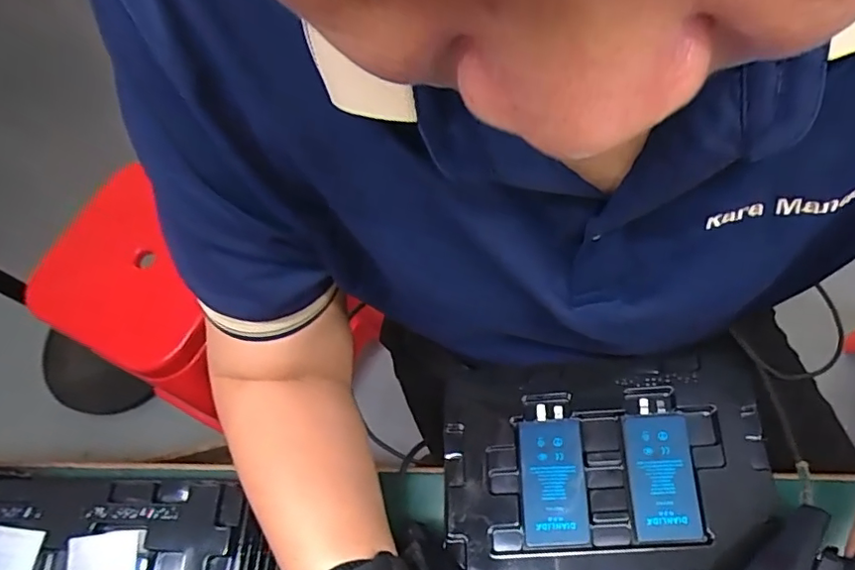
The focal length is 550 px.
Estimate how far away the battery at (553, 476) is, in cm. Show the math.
Opposite edges: (548, 419), (557, 548)
True span ≈ 8.9 cm
Span in the image = √((557 - 548)² + (548 - 419)²) = 129 px
Distance from the camera = focal length × true span / span in the image = 550 × 8.9 / 129 = 37.9 cm
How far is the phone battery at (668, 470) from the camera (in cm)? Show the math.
Opposite edges: (653, 414), (671, 543)
True span ≈ 8.8 cm
Span in the image = √((671 - 653)² + (543 - 414)²) = 130 px
Distance from the camera = focal length × true span / span in the image = 550 × 8.8 / 130 = 37.2 cm
